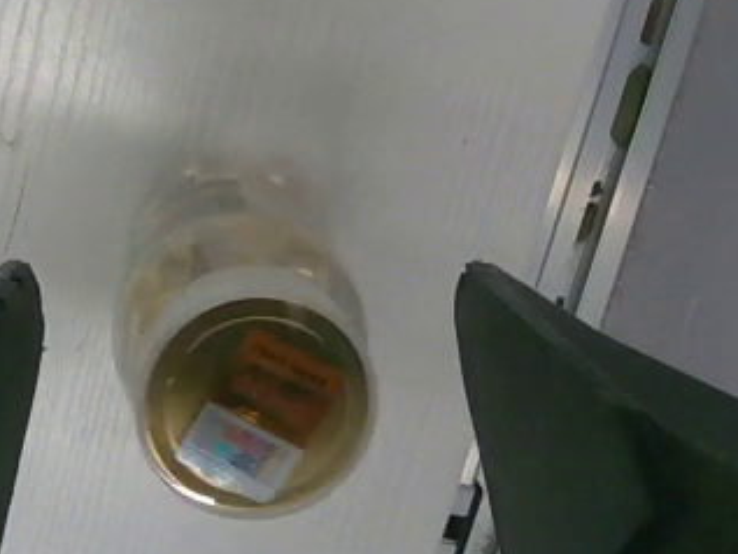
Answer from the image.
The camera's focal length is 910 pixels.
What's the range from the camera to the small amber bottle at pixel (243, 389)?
0.154 metres.

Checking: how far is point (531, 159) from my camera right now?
0.244 metres.

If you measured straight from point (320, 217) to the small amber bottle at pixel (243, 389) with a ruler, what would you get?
0.090 metres.

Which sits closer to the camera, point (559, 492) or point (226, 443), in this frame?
Point (559, 492).

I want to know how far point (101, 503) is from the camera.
0.243 metres.

